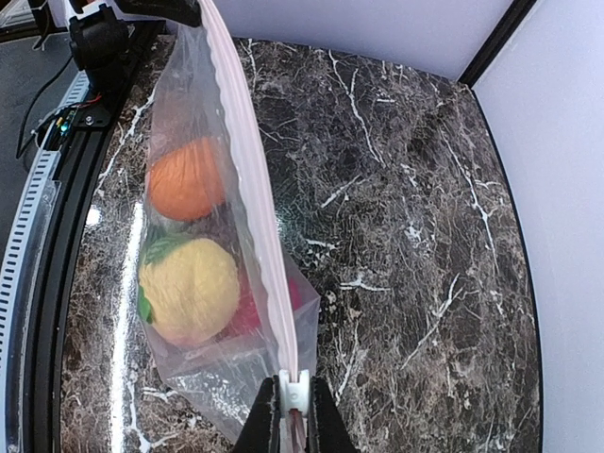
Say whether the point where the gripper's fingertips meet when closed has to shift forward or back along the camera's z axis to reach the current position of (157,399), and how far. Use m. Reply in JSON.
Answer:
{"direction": "forward", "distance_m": 0.215}

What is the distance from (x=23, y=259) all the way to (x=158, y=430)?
285mm

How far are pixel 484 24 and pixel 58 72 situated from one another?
0.894 m

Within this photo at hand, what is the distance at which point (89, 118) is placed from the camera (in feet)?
1.362

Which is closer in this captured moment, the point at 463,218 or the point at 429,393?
the point at 429,393

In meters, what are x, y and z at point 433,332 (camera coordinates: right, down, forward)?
(0.191, 0.144, 0.397)

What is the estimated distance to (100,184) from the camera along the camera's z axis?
0.394 m

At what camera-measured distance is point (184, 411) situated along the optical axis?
1.017 feet

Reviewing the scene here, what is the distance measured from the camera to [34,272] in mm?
328

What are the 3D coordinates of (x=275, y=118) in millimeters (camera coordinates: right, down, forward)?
(-28, -171, 489)

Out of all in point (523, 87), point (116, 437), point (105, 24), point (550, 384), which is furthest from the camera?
point (523, 87)

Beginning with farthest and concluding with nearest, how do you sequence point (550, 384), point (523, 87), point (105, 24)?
point (523, 87) → point (550, 384) → point (105, 24)

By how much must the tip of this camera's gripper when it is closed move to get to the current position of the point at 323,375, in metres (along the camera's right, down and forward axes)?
(0.035, 0.123, 0.261)

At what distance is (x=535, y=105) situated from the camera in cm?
48.0

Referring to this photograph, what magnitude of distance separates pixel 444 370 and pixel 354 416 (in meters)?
0.142

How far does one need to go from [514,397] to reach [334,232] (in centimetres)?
39.4

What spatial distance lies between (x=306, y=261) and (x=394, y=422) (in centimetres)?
23.8

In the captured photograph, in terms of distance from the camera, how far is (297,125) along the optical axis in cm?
49.0

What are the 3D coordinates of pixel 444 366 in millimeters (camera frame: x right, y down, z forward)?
(207, 190, 380)

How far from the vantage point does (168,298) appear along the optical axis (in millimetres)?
195

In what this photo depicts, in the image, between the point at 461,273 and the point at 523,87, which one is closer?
the point at 461,273

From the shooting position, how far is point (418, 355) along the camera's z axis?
381 millimetres

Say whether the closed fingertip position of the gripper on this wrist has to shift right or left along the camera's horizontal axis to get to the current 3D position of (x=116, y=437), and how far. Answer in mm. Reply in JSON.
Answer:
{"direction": "left", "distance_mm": 204}

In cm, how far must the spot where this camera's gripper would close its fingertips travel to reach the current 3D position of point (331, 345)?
29.3

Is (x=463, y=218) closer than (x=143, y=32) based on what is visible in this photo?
Yes

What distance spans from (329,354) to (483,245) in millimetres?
312

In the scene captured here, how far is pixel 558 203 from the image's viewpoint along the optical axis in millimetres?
435
